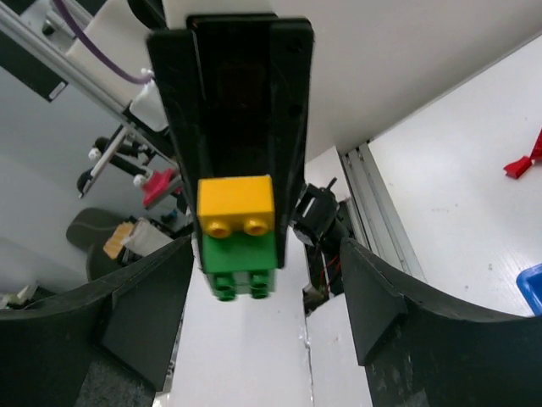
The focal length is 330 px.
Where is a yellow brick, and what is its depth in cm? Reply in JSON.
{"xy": [235, 203], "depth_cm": 14.2}
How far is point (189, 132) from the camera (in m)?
0.173
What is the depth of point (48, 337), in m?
0.056
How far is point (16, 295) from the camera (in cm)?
221.5
